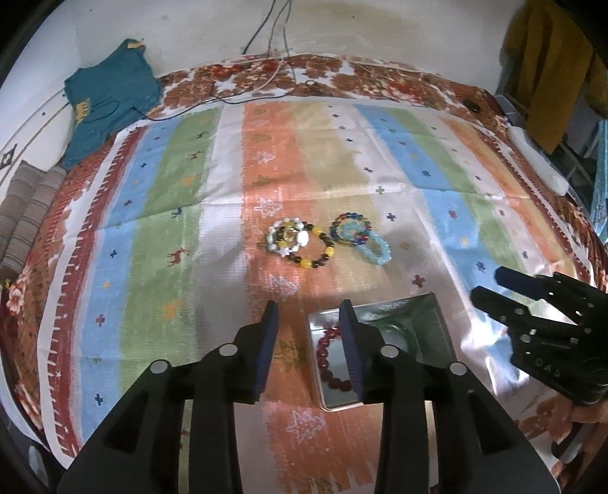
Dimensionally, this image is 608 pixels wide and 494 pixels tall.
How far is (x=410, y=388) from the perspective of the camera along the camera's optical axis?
6.0 centimetres

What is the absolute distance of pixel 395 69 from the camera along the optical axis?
722 mm

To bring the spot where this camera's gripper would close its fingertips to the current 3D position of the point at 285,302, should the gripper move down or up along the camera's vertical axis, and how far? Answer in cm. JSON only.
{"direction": "down", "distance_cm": 2.6}

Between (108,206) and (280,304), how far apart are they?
395 mm

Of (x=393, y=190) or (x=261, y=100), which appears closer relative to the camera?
(x=393, y=190)

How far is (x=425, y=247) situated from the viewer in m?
0.329

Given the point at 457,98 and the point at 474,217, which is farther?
the point at 457,98

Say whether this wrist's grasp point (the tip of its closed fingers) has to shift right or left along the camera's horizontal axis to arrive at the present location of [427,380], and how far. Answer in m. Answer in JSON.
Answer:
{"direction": "right", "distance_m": 0.042}

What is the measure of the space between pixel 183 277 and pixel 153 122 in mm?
552

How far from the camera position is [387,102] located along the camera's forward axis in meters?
0.633

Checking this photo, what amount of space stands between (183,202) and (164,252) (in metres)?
0.095

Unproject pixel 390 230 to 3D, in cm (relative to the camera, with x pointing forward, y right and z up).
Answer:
(34.4, 12.7, 3.2)

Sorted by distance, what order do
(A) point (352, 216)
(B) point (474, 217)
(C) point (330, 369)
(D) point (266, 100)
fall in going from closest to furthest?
(C) point (330, 369) → (A) point (352, 216) → (B) point (474, 217) → (D) point (266, 100)

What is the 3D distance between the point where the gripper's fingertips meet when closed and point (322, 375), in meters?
0.139

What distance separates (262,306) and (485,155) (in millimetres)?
785

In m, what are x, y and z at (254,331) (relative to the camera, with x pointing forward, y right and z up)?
(0.094, -0.023, -0.035)

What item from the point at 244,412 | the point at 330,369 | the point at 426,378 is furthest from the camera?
the point at 330,369

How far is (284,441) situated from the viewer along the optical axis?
0.175 metres

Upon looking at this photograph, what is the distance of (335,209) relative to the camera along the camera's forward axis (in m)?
0.359

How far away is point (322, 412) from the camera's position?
20.1 cm

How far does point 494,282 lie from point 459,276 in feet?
0.288

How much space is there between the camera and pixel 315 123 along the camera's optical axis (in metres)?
0.496

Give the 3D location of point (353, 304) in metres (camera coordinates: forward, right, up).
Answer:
(0.277, 0.056, -0.066)

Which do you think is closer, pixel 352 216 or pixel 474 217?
pixel 352 216

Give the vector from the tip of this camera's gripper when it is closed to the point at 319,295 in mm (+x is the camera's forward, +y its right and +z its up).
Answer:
(151, 14, -19)

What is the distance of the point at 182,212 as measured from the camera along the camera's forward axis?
0.326 meters

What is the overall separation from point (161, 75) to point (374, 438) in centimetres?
122.9
